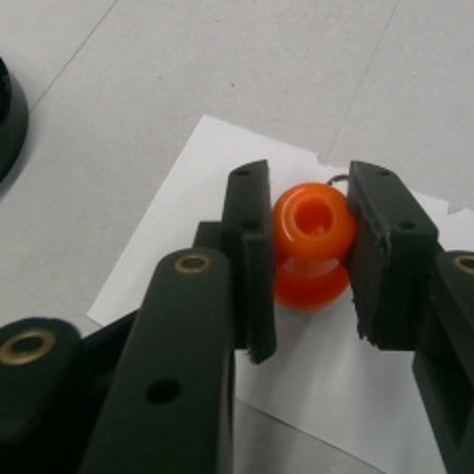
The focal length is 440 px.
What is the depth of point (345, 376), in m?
0.110
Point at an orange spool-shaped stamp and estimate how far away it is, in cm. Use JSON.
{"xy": [311, 216], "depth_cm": 10.1}
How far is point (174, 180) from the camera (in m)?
0.129
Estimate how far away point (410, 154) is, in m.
0.134
